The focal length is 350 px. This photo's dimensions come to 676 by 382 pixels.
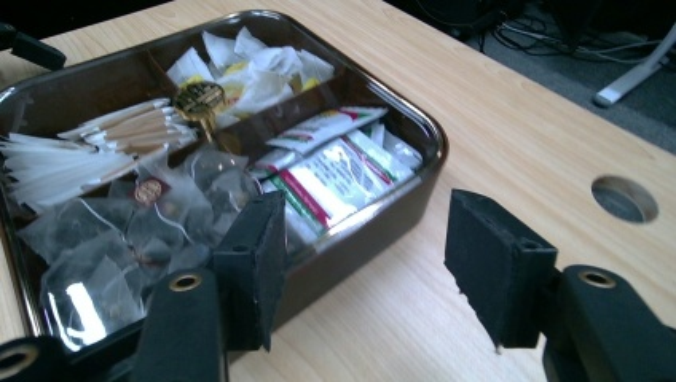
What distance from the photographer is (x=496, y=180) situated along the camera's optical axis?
0.963ft

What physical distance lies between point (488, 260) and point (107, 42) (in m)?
0.491

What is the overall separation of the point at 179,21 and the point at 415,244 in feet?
1.340

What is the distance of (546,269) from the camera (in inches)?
2.73

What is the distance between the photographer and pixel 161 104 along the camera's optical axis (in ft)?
0.935

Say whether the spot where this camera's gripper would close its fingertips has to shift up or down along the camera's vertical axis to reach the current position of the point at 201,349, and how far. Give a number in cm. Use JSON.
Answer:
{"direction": "down", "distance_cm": 1.7}

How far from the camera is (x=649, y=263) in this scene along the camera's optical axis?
0.819ft

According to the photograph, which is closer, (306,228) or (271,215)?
(271,215)

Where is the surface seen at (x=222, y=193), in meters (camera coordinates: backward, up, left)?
(-0.210, -0.002, 0.070)

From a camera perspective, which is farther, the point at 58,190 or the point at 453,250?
the point at 58,190

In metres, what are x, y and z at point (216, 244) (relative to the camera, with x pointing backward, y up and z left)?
(-0.191, -0.030, 0.067)

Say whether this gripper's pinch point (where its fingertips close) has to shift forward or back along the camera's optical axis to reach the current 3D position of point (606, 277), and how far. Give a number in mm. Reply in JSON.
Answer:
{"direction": "back", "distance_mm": 48}

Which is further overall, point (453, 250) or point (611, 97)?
point (611, 97)

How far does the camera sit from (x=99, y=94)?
0.292 metres

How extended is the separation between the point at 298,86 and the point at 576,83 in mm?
1606

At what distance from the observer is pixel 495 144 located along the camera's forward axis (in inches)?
12.57

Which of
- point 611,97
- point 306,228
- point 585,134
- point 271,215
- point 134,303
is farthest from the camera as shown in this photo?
point 611,97

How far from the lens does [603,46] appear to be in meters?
1.617

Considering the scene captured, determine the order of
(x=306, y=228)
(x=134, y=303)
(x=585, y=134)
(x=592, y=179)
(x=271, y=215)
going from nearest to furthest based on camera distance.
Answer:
(x=271, y=215) → (x=134, y=303) → (x=306, y=228) → (x=592, y=179) → (x=585, y=134)

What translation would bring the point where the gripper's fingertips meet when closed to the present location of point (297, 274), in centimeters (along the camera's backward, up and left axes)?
(-6.7, -3.7, 3.0)

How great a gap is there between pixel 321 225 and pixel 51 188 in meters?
0.169

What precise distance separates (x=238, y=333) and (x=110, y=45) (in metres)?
0.462

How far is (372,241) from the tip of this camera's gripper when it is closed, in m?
0.113

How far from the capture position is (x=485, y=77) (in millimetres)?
383

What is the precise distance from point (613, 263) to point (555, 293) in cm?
24.1

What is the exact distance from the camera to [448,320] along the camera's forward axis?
22.3 cm

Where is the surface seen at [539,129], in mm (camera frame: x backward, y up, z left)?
(-333, 59, -195)
